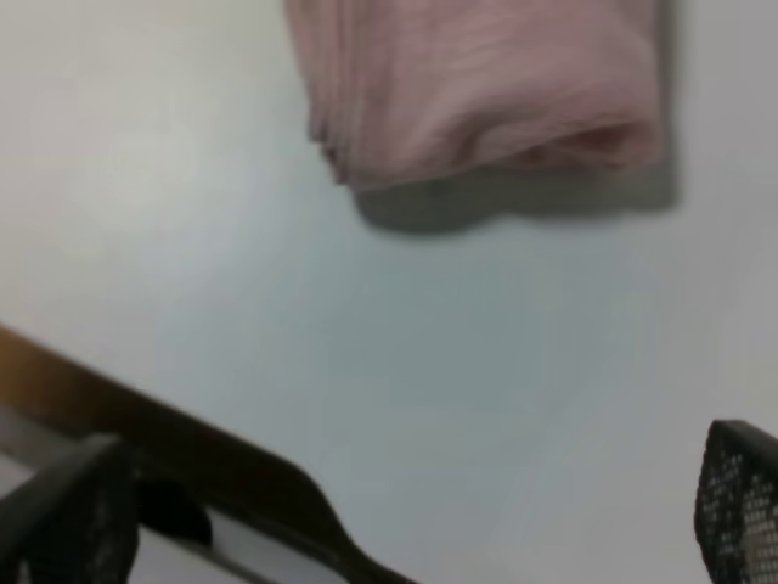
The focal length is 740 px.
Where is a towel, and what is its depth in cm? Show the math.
Location: (486, 85)
Edges: (308, 94), (658, 94)
Apparent span = 658 - 308 = 350 px
True span: about 16.5 cm
Distance from the camera = focal length * true span / apparent span = 740 * 16.5 / 350 = 34.9 cm
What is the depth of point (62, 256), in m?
0.392
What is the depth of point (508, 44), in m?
0.335
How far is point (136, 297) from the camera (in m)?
0.384
